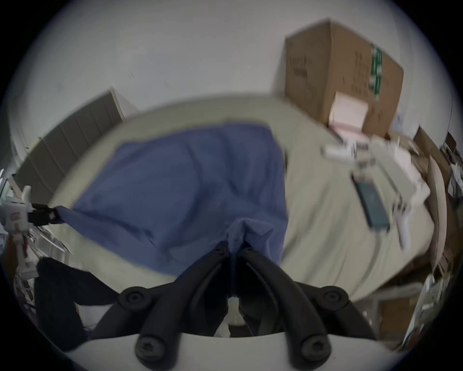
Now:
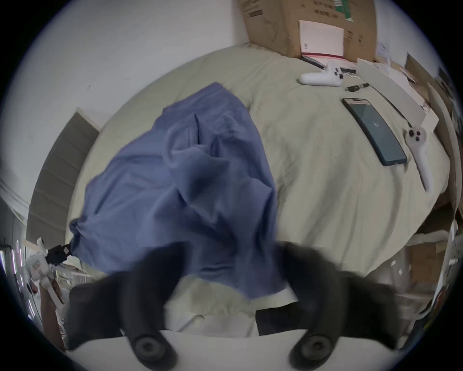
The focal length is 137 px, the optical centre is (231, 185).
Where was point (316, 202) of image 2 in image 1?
[318, 248]
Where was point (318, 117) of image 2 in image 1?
[331, 186]
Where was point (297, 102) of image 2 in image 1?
[318, 169]
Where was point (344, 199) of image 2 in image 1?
[337, 249]
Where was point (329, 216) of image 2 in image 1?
[325, 258]
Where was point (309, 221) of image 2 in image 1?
[312, 260]
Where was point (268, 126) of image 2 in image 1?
[295, 184]
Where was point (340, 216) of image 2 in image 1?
[332, 260]
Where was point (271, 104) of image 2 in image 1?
[299, 166]
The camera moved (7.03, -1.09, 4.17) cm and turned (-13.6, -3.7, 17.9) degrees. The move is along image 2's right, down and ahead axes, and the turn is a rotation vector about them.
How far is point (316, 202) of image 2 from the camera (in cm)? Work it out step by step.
Same point in image 1: (318, 248)
Lens distortion: too large to triangulate
Depth ≈ 13.5 cm
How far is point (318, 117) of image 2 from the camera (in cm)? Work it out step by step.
Same point in image 1: (331, 186)
Lens distortion: too large to triangulate
Depth ≈ 18.0 cm
